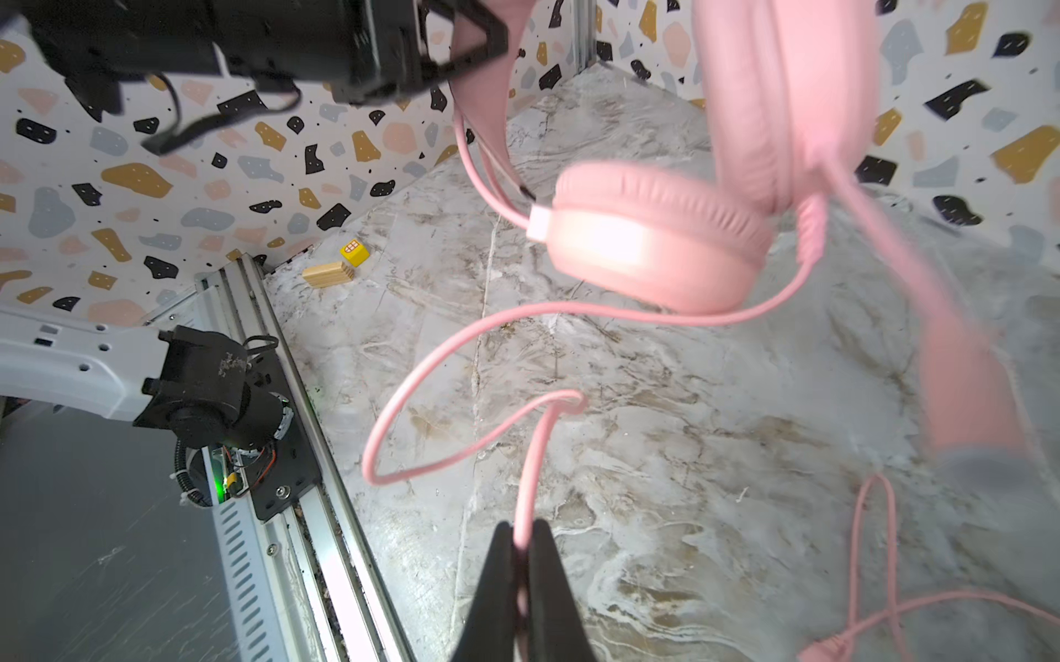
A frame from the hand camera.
What is the longest dimension of the earcup seen at (x=646, y=233)? Roughly is fine. Answer in a sentence. -> The longest measurement of the earcup seen at (x=646, y=233) is around 4 inches.
Camera-wise, the headphones or the small yellow block seen at (x=355, y=254), which is closer? Answer in a sentence. -> Out of the headphones and the small yellow block seen at (x=355, y=254), closest to the camera is the headphones.
